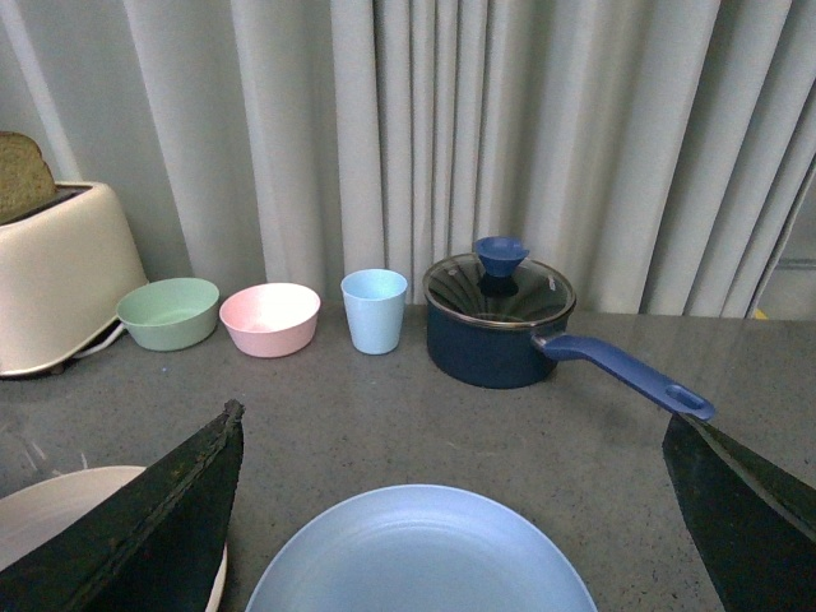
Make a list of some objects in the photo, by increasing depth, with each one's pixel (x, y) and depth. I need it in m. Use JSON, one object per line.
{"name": "light blue plate", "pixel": [415, 547], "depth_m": 0.375}
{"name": "beige plate", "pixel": [33, 515], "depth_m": 0.379}
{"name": "dark blue saucepan", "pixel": [483, 361], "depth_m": 0.533}
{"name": "bread slice", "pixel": [27, 182], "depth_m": 0.555}
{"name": "cream toaster", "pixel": [66, 264], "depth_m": 0.559}
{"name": "white curtain", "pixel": [657, 154], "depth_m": 0.582}
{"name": "light blue cup", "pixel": [379, 291], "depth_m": 0.633}
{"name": "pink bowl", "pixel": [268, 319], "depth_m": 0.655}
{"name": "green bowl", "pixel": [175, 314], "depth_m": 0.667}

